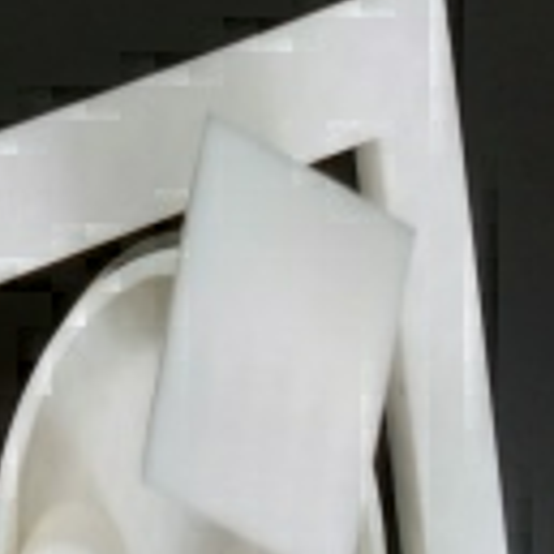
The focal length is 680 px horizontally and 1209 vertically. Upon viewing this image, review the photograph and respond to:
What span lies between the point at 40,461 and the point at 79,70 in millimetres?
62

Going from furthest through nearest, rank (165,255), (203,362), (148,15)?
(148,15) → (165,255) → (203,362)

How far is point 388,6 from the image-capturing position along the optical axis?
0.552ft

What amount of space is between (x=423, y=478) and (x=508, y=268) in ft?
0.175

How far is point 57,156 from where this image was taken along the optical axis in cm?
16.1

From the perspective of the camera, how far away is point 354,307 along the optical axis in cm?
11.3

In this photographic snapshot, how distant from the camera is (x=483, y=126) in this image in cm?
20.3

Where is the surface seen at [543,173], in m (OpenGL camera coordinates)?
(0.078, 0.017, -0.206)

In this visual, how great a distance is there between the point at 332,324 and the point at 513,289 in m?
0.112

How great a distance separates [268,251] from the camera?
11.3cm

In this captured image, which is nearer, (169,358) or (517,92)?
(169,358)

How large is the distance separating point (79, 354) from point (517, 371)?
0.128m

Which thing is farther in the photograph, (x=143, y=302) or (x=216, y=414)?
(x=143, y=302)

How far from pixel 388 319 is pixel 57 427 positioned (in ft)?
0.337

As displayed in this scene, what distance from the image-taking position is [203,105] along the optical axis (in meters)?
0.164

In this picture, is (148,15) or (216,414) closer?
(216,414)

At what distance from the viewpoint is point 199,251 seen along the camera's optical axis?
0.112 meters

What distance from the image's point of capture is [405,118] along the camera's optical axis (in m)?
0.170

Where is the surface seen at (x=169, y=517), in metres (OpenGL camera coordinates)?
(-0.031, -0.039, -0.194)

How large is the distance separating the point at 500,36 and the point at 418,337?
0.207 feet

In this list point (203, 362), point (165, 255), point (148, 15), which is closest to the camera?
point (203, 362)

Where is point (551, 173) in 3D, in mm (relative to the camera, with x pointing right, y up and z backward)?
(81, 17, -206)

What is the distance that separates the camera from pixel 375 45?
0.552 feet
